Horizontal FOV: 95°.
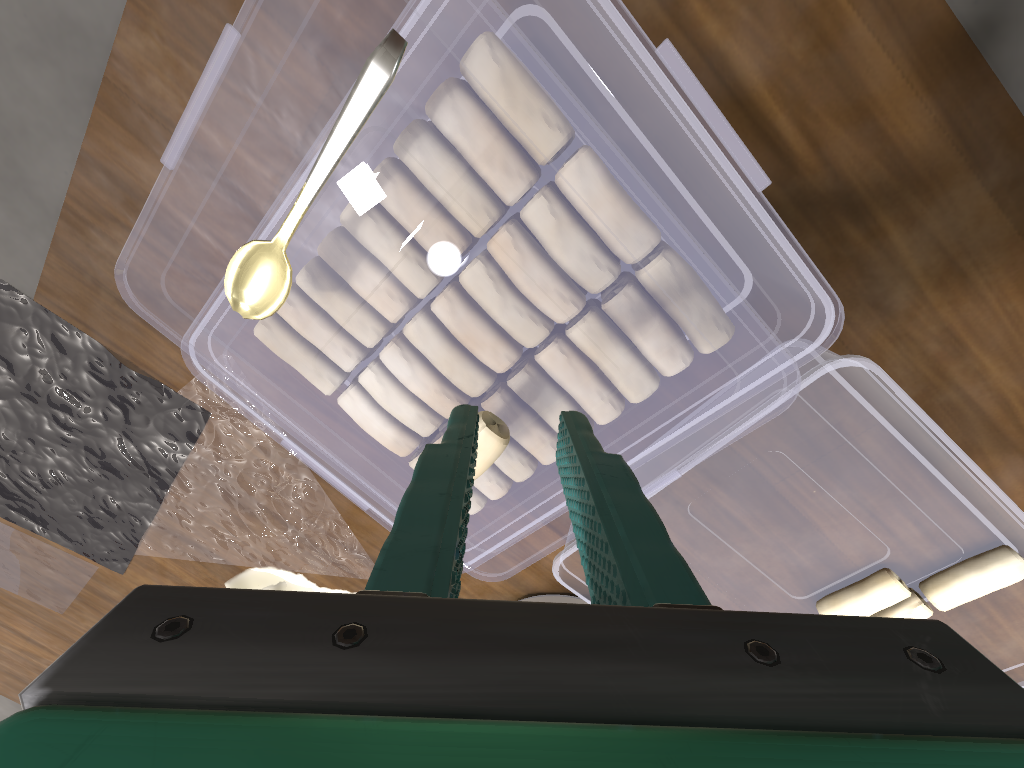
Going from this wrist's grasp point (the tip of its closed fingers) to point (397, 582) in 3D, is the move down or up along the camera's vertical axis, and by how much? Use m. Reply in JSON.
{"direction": "down", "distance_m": 0.017}

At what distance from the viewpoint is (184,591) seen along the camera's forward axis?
0.07 m

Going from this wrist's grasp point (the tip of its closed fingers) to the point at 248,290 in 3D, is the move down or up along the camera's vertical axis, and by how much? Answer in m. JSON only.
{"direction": "up", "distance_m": 0.077}

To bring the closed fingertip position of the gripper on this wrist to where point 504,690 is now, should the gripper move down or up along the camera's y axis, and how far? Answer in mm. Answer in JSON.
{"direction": "down", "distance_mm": 17}

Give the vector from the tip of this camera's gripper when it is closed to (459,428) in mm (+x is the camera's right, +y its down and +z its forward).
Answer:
(-22, -5, -34)

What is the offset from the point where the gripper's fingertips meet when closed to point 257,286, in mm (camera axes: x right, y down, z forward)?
(-152, -79, 70)

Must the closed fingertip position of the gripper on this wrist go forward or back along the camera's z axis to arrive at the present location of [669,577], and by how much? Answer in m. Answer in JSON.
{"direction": "back", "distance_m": 0.108}

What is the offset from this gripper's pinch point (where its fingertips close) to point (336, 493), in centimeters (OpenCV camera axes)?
(-18.0, 8.9, 26.9)

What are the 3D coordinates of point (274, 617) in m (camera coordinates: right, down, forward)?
(-0.034, 0.034, 0.068)

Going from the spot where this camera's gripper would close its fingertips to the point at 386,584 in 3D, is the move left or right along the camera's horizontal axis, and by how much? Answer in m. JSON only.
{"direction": "left", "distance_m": 0.027}

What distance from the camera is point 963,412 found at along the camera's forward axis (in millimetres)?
348

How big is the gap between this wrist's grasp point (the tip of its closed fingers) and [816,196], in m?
0.25

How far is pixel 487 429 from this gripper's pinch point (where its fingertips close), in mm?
74

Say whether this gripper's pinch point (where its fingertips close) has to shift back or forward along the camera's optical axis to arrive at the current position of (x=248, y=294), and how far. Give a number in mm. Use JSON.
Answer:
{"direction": "forward", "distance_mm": 72}

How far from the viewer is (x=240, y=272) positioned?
0.27 m

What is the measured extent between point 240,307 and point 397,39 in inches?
6.69

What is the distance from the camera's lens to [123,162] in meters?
0.35

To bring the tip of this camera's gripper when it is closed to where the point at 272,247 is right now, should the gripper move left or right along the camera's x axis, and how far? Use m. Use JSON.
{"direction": "left", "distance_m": 0.136}
